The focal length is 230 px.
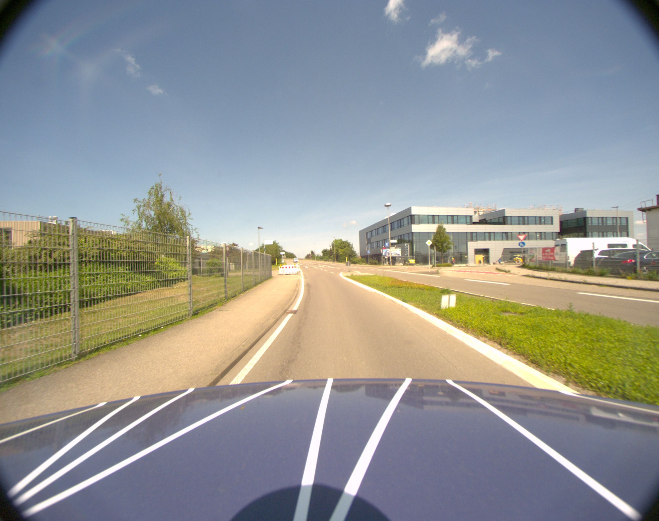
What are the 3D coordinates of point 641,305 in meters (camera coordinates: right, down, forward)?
(9.45, 1.29, 7.03)

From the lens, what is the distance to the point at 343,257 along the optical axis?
228 feet

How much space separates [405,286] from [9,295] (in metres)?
12.8

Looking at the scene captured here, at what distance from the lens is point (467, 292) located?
1072 centimetres

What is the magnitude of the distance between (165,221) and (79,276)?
13.9 metres

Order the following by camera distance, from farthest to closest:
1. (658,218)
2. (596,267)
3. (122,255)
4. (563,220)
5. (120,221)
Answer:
(563,220)
(658,218)
(120,221)
(596,267)
(122,255)

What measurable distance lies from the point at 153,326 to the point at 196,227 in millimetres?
18099

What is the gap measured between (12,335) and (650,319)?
13878mm

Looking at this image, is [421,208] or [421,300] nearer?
[421,300]

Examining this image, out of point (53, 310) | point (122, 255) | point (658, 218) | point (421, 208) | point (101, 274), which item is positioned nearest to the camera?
point (53, 310)

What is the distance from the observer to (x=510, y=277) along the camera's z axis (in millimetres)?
16769

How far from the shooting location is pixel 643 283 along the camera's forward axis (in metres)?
10.7

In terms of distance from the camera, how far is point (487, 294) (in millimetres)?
10092

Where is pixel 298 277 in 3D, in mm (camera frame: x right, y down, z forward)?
(-3216, 1459, 22911)

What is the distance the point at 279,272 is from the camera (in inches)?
1370

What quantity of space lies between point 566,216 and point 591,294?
296 feet

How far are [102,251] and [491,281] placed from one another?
1937 cm

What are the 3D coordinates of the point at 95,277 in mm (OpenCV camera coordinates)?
(-7733, 481, 7593)

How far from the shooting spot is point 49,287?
5.86 metres

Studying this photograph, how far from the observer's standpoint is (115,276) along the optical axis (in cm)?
804

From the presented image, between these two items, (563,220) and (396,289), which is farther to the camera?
(563,220)

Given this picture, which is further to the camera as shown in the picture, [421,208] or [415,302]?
[421,208]

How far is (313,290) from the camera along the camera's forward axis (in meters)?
13.4
